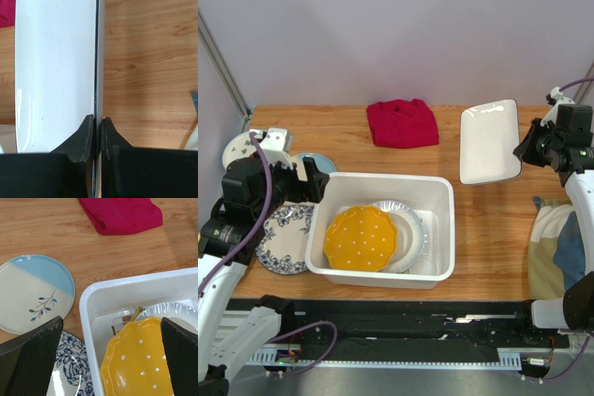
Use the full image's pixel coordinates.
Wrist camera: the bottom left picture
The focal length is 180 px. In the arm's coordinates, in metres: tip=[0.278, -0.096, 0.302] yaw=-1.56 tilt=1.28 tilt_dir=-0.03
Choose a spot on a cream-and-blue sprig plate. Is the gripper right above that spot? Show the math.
Cream-and-blue sprig plate: pixel (29, 292)
Spot straight below the gripper: (93, 354)
Gap right in the image ≈ -0.164 m
Gap up in the image ≈ 0.140 m
Image right, in the arm's axes = (cos(yaw), sin(yaw)) = (cos(-1.56), sin(-1.56)) = (0.011, -1.000)
Image up, in the arm's axes = (-sin(yaw), cos(yaw)) = (1.000, 0.011)
Move = gap right × image right + gap up × image up = -0.164 × (0.011, -1.000) + 0.140 × (1.000, 0.011) = (0.138, 0.166) m
Target = tip + move = (0.278, -0.096) + (0.138, 0.166) = (0.416, 0.070) m
Length of the move = √(0.138² + 0.166²) = 0.216 m
Lined up (within 0.02 m)? 0.216 ≥ 0.02, so no
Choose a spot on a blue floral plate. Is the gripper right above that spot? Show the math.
Blue floral plate: pixel (72, 371)
Spot straight below the gripper: (93, 354)
Gap right in the image ≈ -0.044 m
Gap up in the image ≈ -0.038 m
Image right, in the arm's axes = (cos(yaw), sin(yaw)) = (cos(-1.56), sin(-1.56)) = (0.011, -1.000)
Image up, in the arm's axes = (-sin(yaw), cos(yaw)) = (1.000, 0.011)
Move = gap right × image right + gap up × image up = -0.044 × (0.011, -1.000) + (-0.038) × (1.000, 0.011) = (-0.038, 0.044) m
Target = tip + move = (0.278, -0.096) + (-0.038, 0.044) = (0.240, -0.052) m
Length of the move = √((-0.038)² + 0.044²) = 0.058 m
Lined up (within 0.02 m)? 0.058 ≥ 0.02, so no
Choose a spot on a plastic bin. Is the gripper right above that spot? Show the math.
Plastic bin: pixel (87, 301)
Spot straight below the gripper: (93, 354)
Gap right in the image ≈ -0.020 m
Gap up in the image ≈ 0.065 m
Image right, in the arm's axes = (cos(yaw), sin(yaw)) = (cos(-1.56), sin(-1.56)) = (0.011, -1.000)
Image up, in the arm's axes = (-sin(yaw), cos(yaw)) = (1.000, 0.011)
Move = gap right × image right + gap up × image up = -0.020 × (0.011, -1.000) + 0.065 × (1.000, 0.011) = (0.065, 0.021) m
Target = tip + move = (0.278, -0.096) + (0.065, 0.021) = (0.343, -0.075) m
Length of the move = √(0.065² + 0.021²) = 0.068 m
Lined up (within 0.02 m)? 0.068 ≥ 0.02, so no
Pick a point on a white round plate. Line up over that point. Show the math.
White round plate: pixel (181, 315)
Spot straight below the gripper: (93, 354)
Gap right in the image ≈ 0.183 m
Gap up in the image ≈ 0.078 m
Image right, in the arm's axes = (cos(yaw), sin(yaw)) = (cos(-1.56), sin(-1.56)) = (0.011, -1.000)
Image up, in the arm's axes = (-sin(yaw), cos(yaw)) = (1.000, 0.011)
Move = gap right × image right + gap up × image up = 0.183 × (0.011, -1.000) + 0.078 × (1.000, 0.011) = (0.080, -0.182) m
Target = tip + move = (0.278, -0.096) + (0.080, -0.182) = (0.358, -0.278) m
Length of the move = √(0.080² + (-0.182)²) = 0.199 m
Lined up before moving (within 0.02 m)? 0.199 ≥ 0.02, so no
